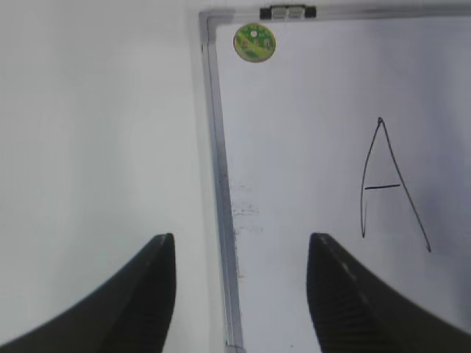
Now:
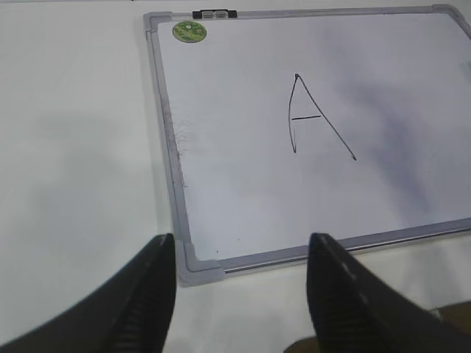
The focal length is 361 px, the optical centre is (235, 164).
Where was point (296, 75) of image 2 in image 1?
[380, 119]
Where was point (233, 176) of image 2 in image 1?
[292, 264]
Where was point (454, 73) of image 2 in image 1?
out of view
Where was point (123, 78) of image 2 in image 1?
[173, 112]
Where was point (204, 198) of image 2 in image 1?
[260, 292]
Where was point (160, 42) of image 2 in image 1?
[217, 59]
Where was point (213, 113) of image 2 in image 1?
[275, 175]
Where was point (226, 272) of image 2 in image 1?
out of view
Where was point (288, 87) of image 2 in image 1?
[367, 138]
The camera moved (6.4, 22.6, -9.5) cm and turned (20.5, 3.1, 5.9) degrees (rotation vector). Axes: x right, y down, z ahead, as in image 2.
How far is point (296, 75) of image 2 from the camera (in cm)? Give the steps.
Match in image 1: (380, 119)
Lens distortion: small
With the camera's turn undone = (380, 119) rotated by (-20.5, -3.1, -5.9) degrees = (361, 236)
Shift in y = 236 - 75 = 161 px
Pixels from centre = 236 - 164 = 72 px
Depth = (focal length * move down - pixels from centre * move ahead) / shift = (361 * 22.6 - 72 * (-9.5)) / 161 = (8158.6 - (-684)) / 161 = 8842.6 / 161 = 54.9 cm
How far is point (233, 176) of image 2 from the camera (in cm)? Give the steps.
Match in image 1: (292, 264)
Lens distortion: small
With the camera's turn undone = (292, 264) rotated by (-20.5, -3.1, -5.9) degrees = (300, 417)
Shift in y = 417 - 176 = 241 px
Pixels from centre = 417 - 164 = 253 px
Depth = (focal length * move down - pixels from centre * move ahead) / shift = (361 * 22.6 - 253 * (-9.5)) / 241 = (8158.6 - (-2403.5)) / 241 = 10562.1 / 241 = 43.8 cm
